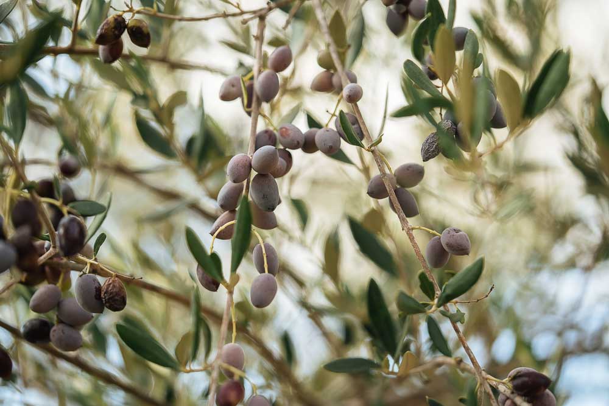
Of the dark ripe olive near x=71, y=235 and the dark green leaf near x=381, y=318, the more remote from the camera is the dark green leaf.
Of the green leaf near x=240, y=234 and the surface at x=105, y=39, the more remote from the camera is the surface at x=105, y=39.
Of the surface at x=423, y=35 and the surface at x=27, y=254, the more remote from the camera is the surface at x=423, y=35.
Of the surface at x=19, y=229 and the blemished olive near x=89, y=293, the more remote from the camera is the blemished olive near x=89, y=293.
